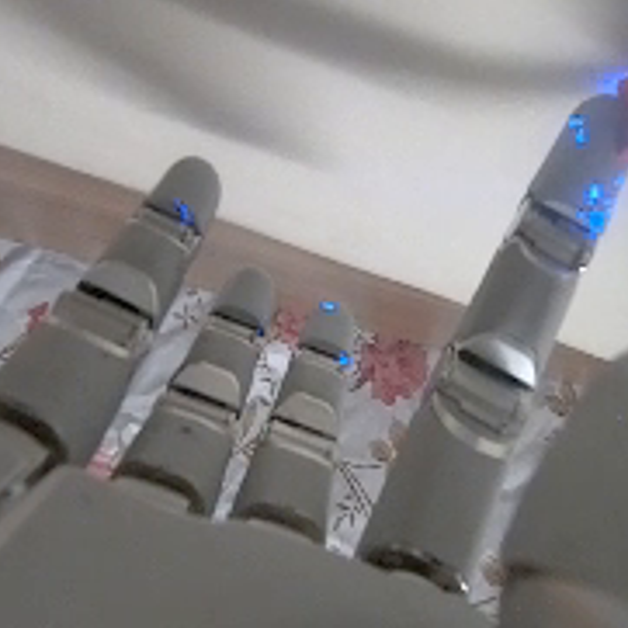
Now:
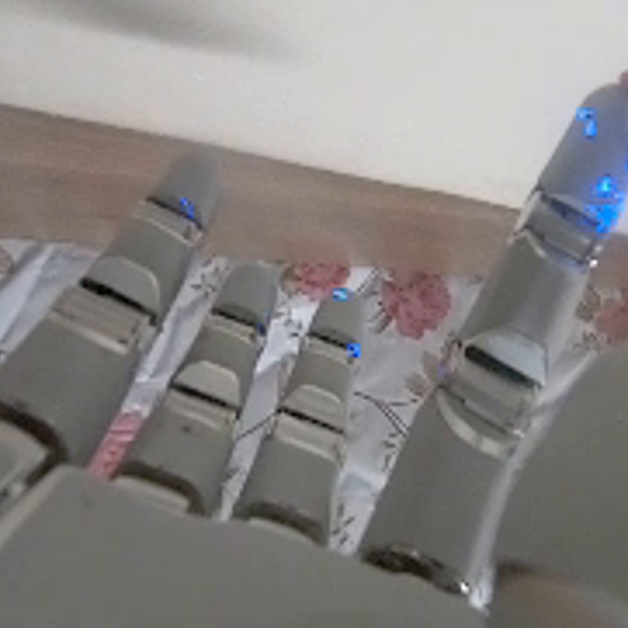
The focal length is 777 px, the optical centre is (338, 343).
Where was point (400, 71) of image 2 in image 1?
[395, 197]
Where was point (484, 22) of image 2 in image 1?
[481, 177]
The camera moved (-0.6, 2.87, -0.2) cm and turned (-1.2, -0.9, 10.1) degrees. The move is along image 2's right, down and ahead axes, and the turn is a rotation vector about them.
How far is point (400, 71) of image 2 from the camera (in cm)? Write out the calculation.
In image 1: (395, 197)
Lens distortion: small, but non-square pixels can throw off triangulation
Depth: about 24.1 cm
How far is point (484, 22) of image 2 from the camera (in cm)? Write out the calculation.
In image 1: (481, 177)
Lens distortion: small, but non-square pixels can throw off triangulation
Depth: about 21.3 cm
